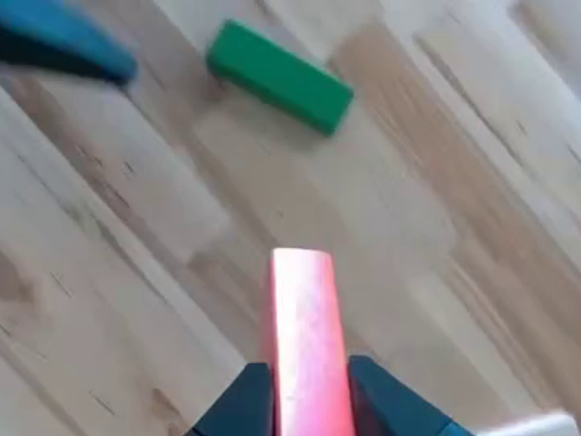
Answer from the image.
Question: What's the biggest dimension of the green block at (288,83)?
Answer: Best guess, 0.073 meters.

Question: width check, the green block at (288,83) vs 0.01 meters: is it wider
Answer: Yes.

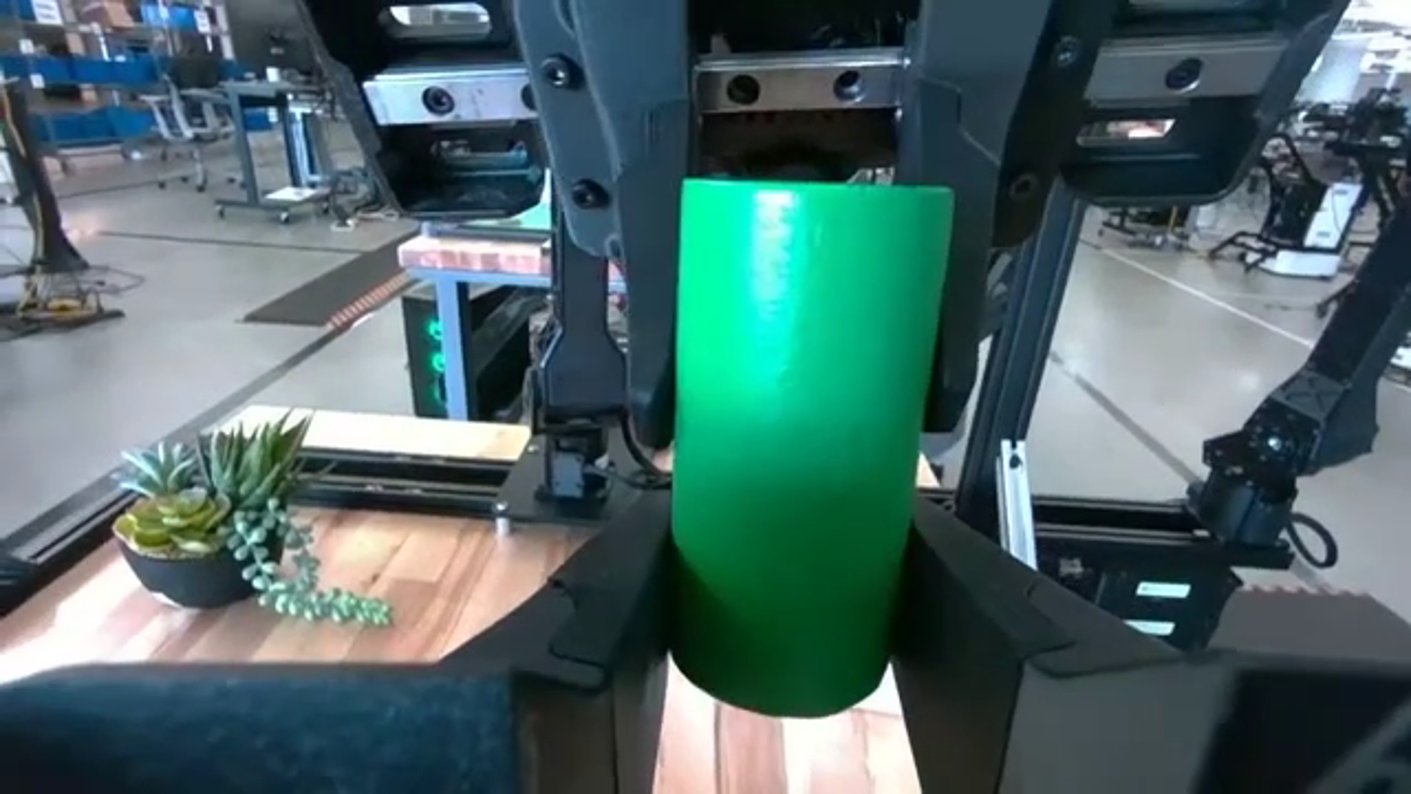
Question: What's the biggest dimension of the green cylinder block?
Answer: Best guess, 0.060 meters.

Question: width check, the green cylinder block vs 0.054 meters: is it wider
Answer: No.

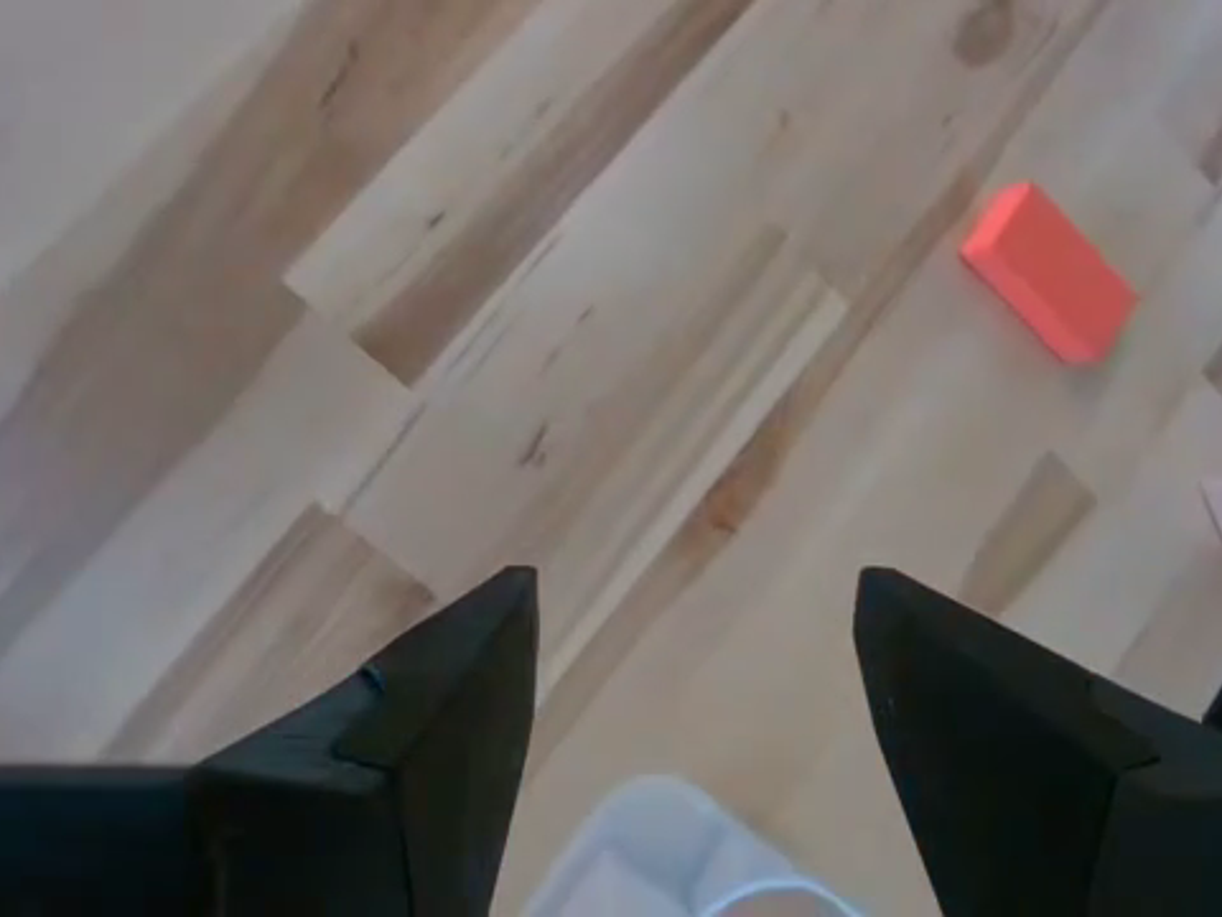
Question: What's the biggest dimension of the red block?
Answer: Best guess, 0.065 meters.

Question: width check, the red block vs 0.08 meters: is it wider
Answer: No.

